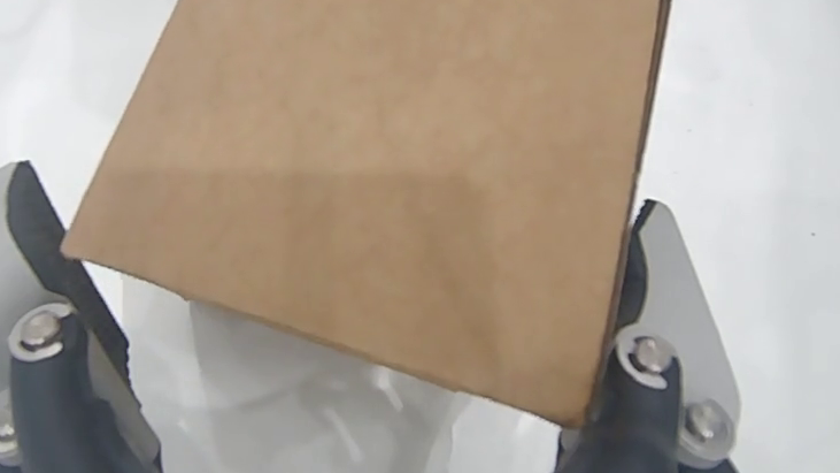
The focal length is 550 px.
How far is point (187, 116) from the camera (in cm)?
8.6
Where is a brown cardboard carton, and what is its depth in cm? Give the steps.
Location: (386, 101)
Edges: (171, 19), (636, 170)
Size in the image = √((636 − 171)² + (170 − 19)²) = 489 px
Real size ≈ 8.1 cm
Distance = focal length × real size / size in the image = 550 × 8.1 / 489 = 9.1 cm
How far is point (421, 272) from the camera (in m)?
0.082
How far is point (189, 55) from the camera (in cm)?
9.0
